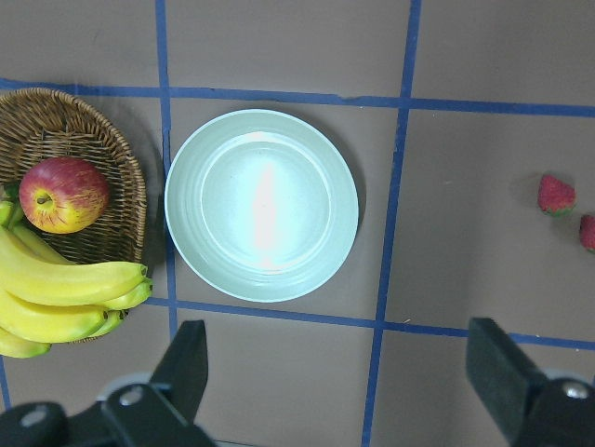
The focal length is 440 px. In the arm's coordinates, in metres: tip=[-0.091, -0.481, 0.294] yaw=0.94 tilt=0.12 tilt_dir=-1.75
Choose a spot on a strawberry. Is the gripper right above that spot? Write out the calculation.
Strawberry: at (556, 196)
Spot straight below the gripper: (352, 190)
Gap right in the image ≈ 0.185 m
Gap up in the image ≈ -0.005 m
Image right, in the arm's axes = (cos(yaw), sin(yaw)) = (cos(0.94), sin(0.94)) = (0.590, 0.808)
Image up, in the arm's axes = (-sin(yaw), cos(yaw)) = (-0.808, 0.590)
Move = gap right × image right + gap up × image up = 0.185 × (0.590, 0.808) + (-0.005) × (-0.808, 0.590) = (0.113, 0.147) m
Goal = tip + move = (-0.091, -0.481) + (0.113, 0.147) = (0.022, -0.334) m
Distance to move = √(0.113² + 0.147²) = 0.185 m
Lined up (within 0.02 m)? 0.185 ≥ 0.02, so no
